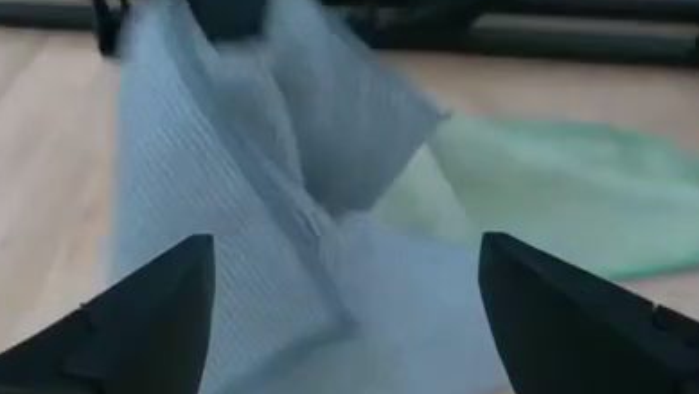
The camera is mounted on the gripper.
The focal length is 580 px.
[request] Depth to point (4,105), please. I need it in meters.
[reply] about 0.483 meters
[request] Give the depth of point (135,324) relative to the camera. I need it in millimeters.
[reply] about 69 millimeters
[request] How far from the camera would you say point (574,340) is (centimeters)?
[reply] about 8.1 centimeters
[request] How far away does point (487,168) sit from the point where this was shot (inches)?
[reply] about 15.9 inches
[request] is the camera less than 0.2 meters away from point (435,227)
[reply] no
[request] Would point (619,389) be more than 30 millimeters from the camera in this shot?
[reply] yes
